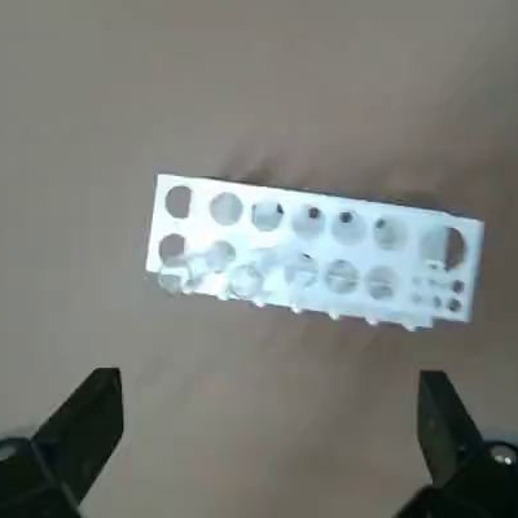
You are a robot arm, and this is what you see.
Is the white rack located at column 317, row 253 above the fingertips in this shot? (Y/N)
Y

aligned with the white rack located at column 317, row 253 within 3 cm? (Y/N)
Y

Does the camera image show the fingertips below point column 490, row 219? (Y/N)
Y

